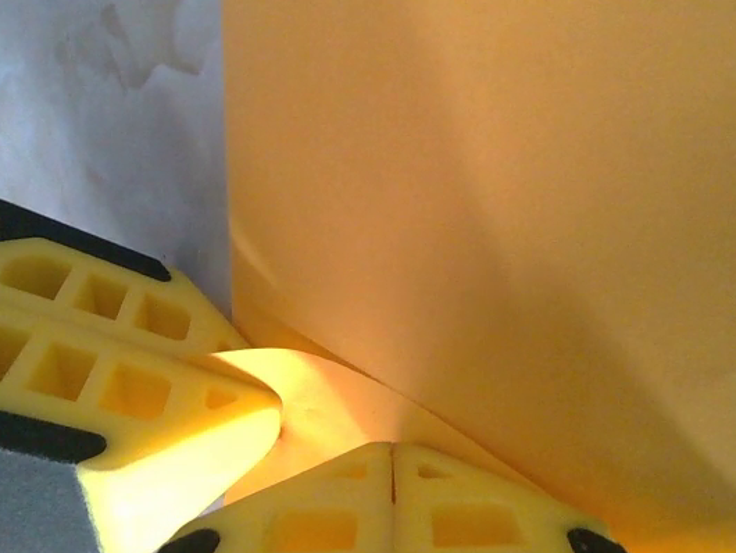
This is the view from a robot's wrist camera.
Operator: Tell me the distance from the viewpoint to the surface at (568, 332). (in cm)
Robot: 6.8
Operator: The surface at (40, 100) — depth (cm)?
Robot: 17.8
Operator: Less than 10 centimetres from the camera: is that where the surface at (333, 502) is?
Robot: Yes.
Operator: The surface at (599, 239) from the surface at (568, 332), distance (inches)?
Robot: 0.5
